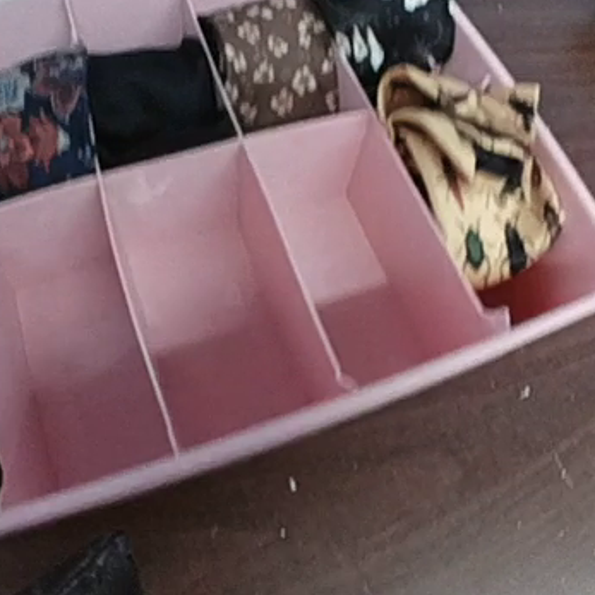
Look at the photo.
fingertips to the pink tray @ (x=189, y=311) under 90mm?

Nope.

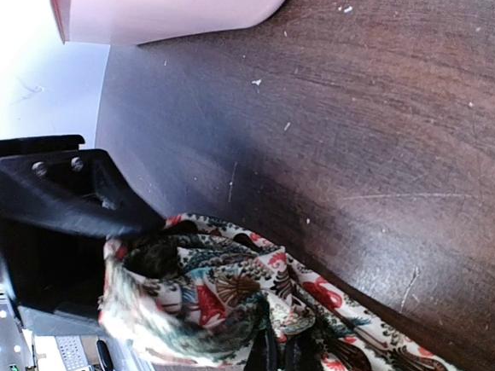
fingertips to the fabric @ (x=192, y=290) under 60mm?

Yep.

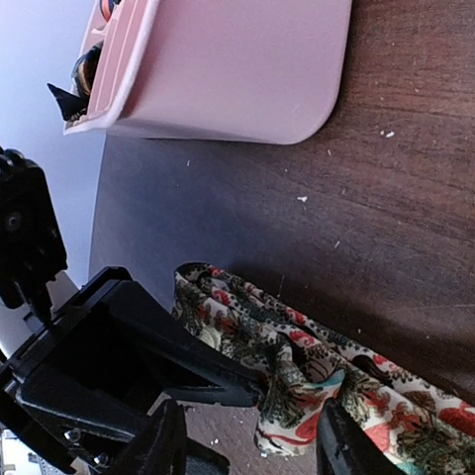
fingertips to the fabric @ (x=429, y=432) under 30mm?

Nope.

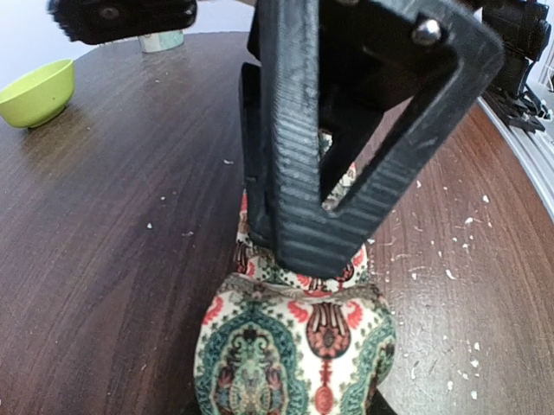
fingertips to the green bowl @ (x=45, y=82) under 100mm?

Nope.

